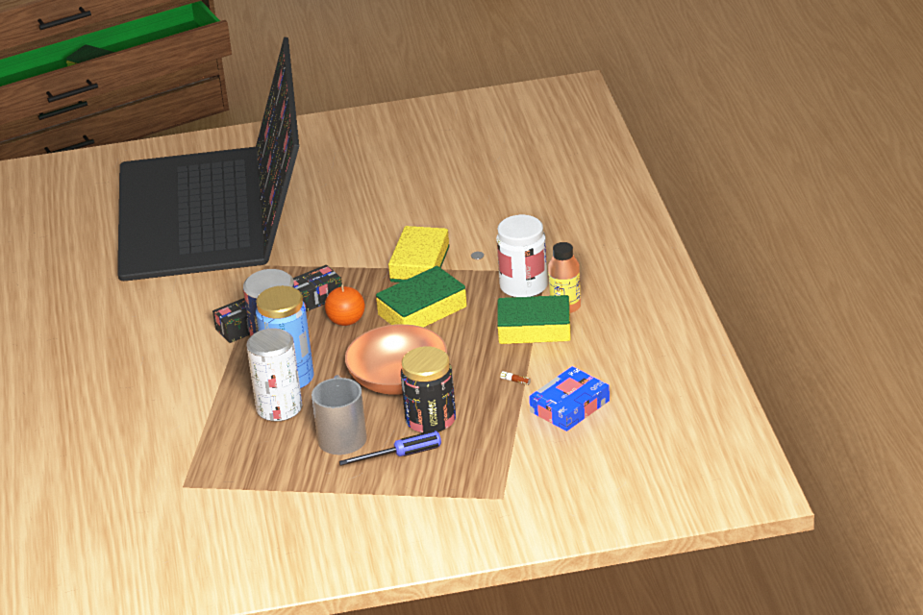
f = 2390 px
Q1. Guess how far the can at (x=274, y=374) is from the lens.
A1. 3.33 m.

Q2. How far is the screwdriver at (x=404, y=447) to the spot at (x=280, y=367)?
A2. 0.21 m.

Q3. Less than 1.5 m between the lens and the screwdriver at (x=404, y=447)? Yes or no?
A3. No.

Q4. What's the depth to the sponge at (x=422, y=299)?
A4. 3.54 m.

